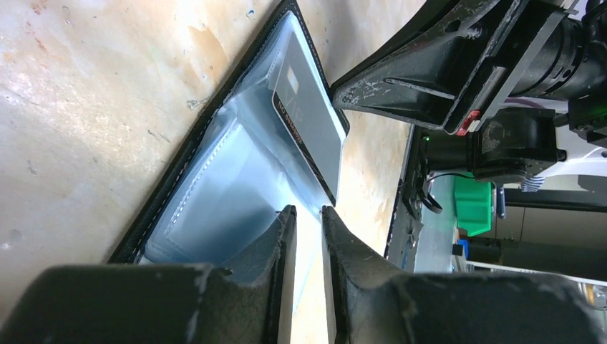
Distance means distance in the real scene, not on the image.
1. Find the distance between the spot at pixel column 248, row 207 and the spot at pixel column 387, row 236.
Approximately 0.245m.
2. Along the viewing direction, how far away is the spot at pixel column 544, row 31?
Approximately 0.167m.
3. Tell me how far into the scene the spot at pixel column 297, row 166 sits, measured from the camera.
Approximately 0.158m.
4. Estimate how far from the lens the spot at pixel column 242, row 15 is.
Approximately 0.140m.
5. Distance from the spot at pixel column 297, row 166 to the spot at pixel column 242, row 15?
Approximately 0.075m.
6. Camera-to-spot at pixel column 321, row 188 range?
Approximately 0.174m.
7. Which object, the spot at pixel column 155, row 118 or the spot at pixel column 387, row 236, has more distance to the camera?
The spot at pixel column 387, row 236.
